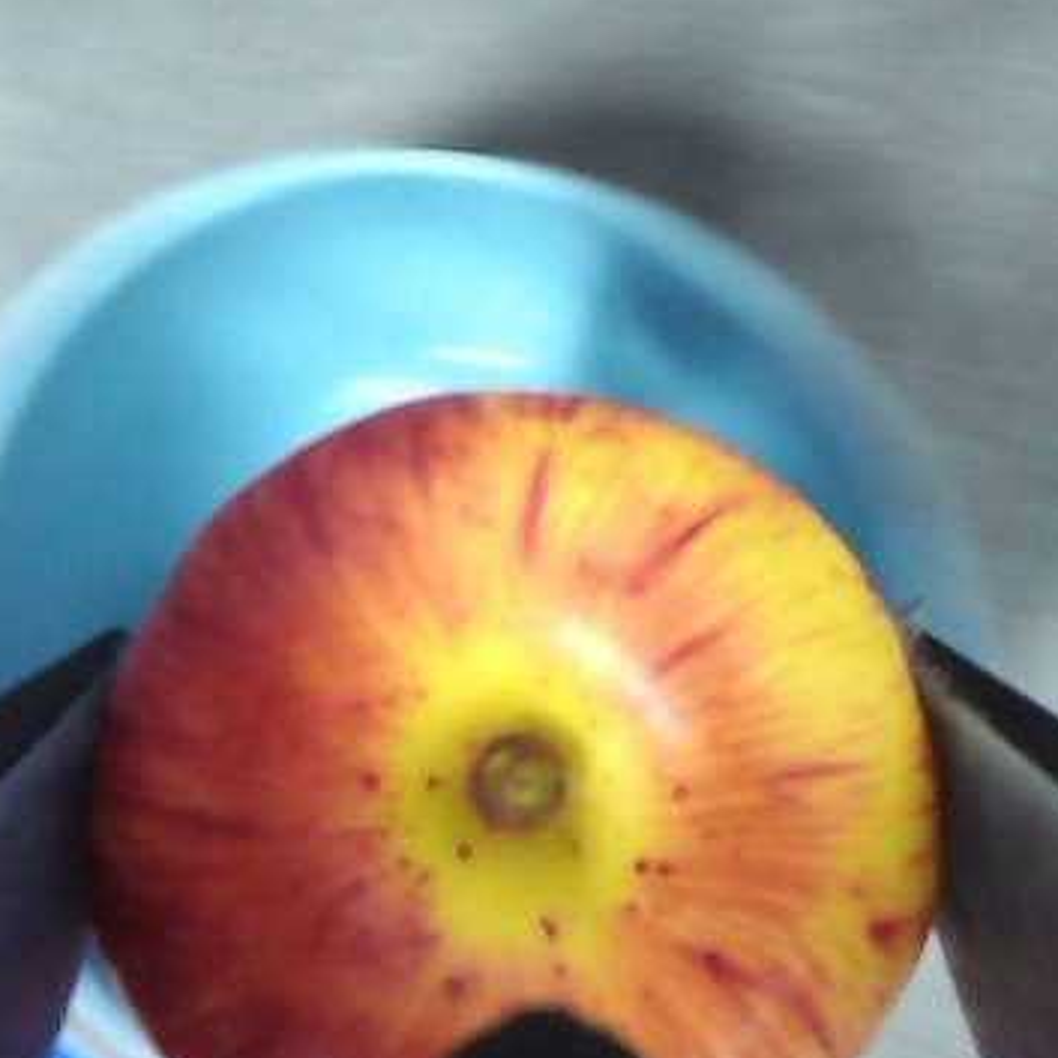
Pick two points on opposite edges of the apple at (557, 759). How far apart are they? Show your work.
True size ≈ 6.7 cm
Opposite edges: (97, 759), (930, 759)
Size in pixels = 930 − 97 = 833 px
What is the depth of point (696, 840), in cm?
9.7
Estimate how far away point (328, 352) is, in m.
0.20
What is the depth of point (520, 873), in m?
0.10
